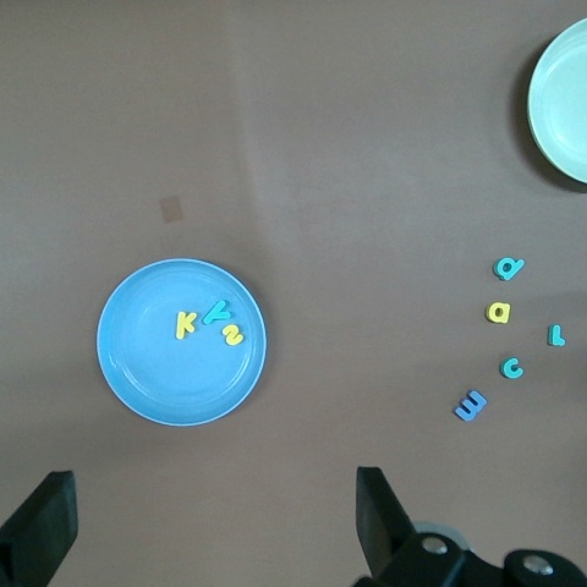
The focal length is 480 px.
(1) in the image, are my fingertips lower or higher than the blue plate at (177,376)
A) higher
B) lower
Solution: B
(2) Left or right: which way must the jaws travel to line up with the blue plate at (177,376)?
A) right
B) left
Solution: B
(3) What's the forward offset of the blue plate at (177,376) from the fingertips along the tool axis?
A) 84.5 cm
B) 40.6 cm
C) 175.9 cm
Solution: B
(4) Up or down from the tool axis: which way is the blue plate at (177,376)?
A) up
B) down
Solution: B
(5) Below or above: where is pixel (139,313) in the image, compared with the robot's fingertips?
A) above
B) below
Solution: A
